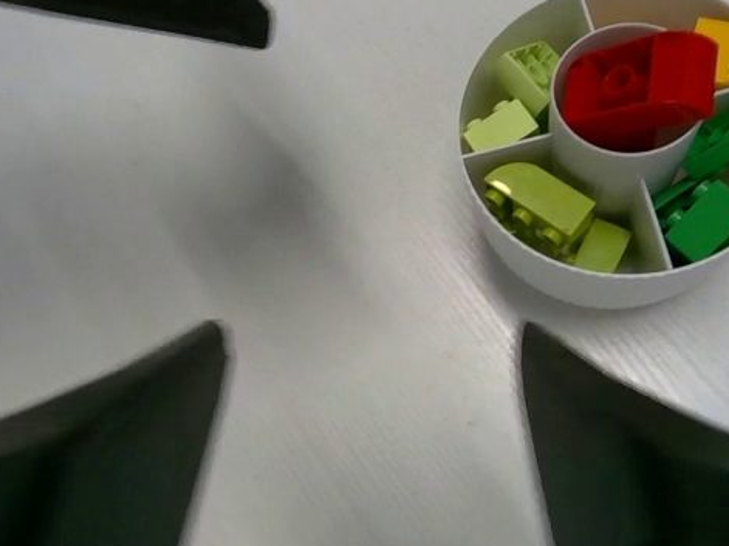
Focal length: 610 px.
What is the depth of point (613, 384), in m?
0.10
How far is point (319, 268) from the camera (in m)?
0.38
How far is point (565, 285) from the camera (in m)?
0.28
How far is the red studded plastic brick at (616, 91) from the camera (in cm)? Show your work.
True size ≈ 5.7 cm
Endpoints: (564, 91), (714, 91)
Size in the image = 714 - 564 = 150 px
Depth = focal length * true size / size in the image = 610 * 5.7 / 150 = 23.2 cm
